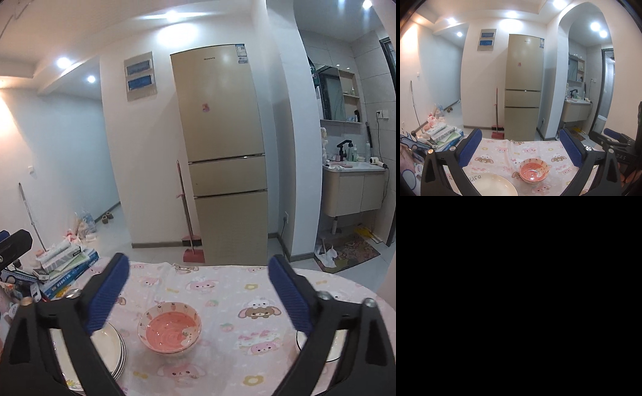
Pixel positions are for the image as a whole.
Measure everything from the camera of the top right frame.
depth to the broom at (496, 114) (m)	1.54
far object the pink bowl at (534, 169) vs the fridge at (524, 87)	fridge
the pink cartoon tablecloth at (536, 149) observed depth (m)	0.50
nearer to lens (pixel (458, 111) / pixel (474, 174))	pixel (474, 174)
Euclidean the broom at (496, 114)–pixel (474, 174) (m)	1.32
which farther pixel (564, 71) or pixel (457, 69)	pixel (457, 69)
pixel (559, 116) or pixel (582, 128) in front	pixel (559, 116)
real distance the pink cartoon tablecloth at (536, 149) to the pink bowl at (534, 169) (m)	0.18
